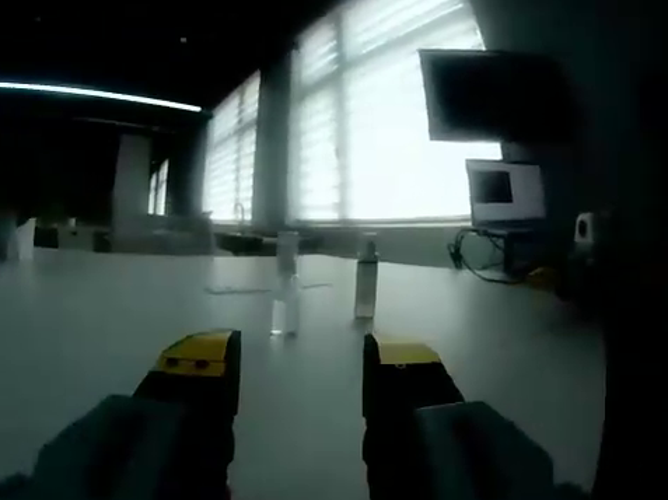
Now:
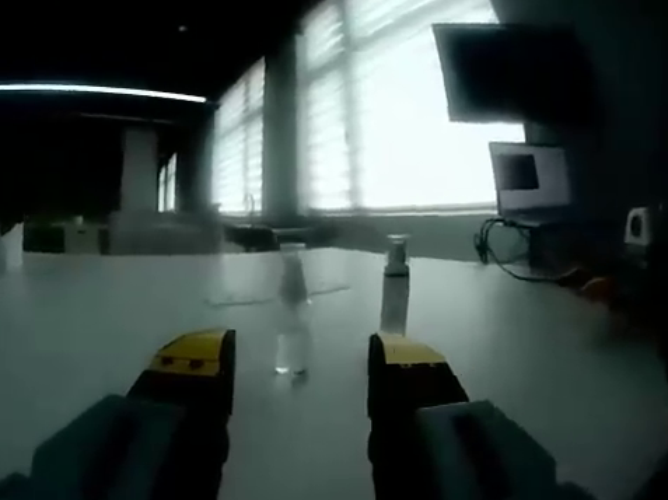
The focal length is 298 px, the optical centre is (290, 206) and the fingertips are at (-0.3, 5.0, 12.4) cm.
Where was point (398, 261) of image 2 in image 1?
[369, 252]
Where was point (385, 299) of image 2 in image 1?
[357, 284]
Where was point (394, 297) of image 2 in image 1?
[364, 281]
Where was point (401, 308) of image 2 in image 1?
[369, 290]
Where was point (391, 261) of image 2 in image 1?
[364, 252]
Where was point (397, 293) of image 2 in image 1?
[366, 277]
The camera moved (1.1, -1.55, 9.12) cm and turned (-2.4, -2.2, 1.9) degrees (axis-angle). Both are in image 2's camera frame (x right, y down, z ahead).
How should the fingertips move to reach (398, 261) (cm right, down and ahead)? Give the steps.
Same point in image 1: (369, 252)
Lens distortion: small
Corrected for the turn = (369, 252) rotated by (2.4, 2.2, -1.9) degrees = (382, 237)
Disparity in y = 237 − 261 = -24 px
Pixels from centre = 237 − 206 = 31 px
Depth = (focal length × move down − pixels from centre × move ahead) ÷ disparity = (298 × (-1.55) − 31 × 9.12) ÷ (-24) = (-461.9 − 282.72) ÷ (-24) = -744.62 ÷ (-24) = 31.0 cm
Right of the camera ≈ 11.9 cm
Down from the camera ≈ 6.0 cm
From the fingertips = (right, down, depth) − fingertips = (11.9, 6.0, 31.0) − (-0.3, 5.0, 12.4) = (12.2, 1.0, 18.6) cm
Would closing now pinch that exact spot? no
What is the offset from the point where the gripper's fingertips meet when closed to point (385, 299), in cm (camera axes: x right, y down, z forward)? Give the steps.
Same point in image 1: (357, 284)
Lens distortion: too large to triangulate
Depth ≈ 30.6 cm
Right of the camera ≈ 10.6 cm
Down from the camera ≈ 10.2 cm
From the fingertips = (right, down, depth) − fingertips = (10.6, 10.2, 30.6) − (-0.3, 5.0, 12.4) = (10.9, 5.2, 18.2) cm
Would closing now pinch that exact spot? no
